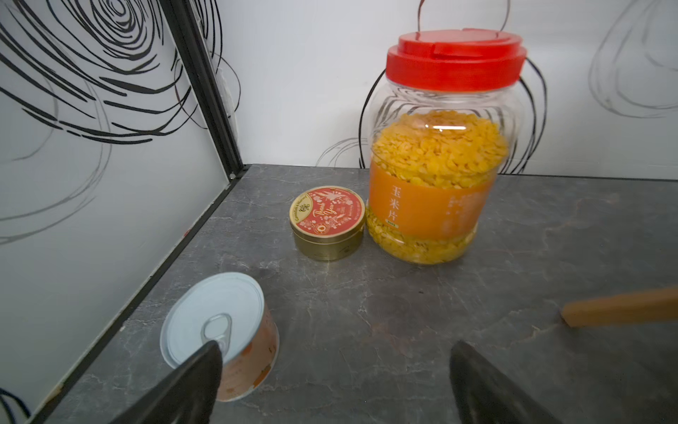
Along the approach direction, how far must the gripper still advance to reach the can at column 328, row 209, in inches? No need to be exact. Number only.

8

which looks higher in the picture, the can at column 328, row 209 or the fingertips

the can at column 328, row 209

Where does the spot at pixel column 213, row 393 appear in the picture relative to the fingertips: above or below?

below

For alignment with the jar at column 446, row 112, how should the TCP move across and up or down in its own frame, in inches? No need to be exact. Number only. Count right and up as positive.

3, 3

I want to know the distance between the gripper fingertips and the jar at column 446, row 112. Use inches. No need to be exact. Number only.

7

